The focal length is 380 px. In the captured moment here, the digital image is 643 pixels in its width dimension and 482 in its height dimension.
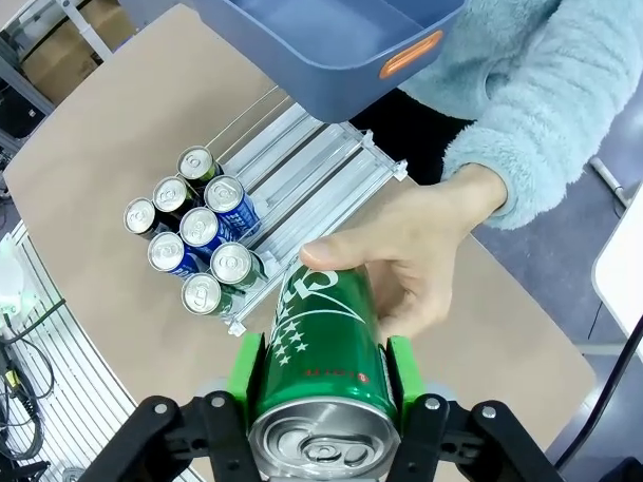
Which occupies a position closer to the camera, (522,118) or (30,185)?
(522,118)

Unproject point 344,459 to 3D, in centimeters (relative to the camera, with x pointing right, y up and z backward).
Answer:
(0.7, -6.6, -10.2)

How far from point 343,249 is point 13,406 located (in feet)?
3.36

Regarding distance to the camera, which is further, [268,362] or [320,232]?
[320,232]

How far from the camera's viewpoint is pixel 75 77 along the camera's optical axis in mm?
1535

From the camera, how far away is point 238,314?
1.809 feet

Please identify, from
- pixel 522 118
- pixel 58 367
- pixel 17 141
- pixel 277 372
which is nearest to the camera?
pixel 277 372

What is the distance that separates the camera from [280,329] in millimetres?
138

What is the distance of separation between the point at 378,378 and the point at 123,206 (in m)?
0.65

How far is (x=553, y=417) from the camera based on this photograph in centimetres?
51.6

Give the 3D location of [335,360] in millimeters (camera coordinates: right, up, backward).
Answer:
(4, -36, -110)

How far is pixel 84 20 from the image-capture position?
1387mm

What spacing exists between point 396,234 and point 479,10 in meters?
0.36

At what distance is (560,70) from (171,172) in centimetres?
61.0

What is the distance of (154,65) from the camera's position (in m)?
0.70

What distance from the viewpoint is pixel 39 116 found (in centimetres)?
149.3

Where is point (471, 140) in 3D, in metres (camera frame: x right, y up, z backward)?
(0.114, 0.077, -0.267)

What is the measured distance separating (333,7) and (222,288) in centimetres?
37.7

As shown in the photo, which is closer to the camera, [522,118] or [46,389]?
[522,118]

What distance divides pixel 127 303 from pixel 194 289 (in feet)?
0.77

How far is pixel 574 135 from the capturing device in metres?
0.27

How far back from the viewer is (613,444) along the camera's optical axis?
1.25m

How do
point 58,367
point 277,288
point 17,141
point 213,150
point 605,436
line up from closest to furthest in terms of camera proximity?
point 277,288, point 213,150, point 58,367, point 605,436, point 17,141
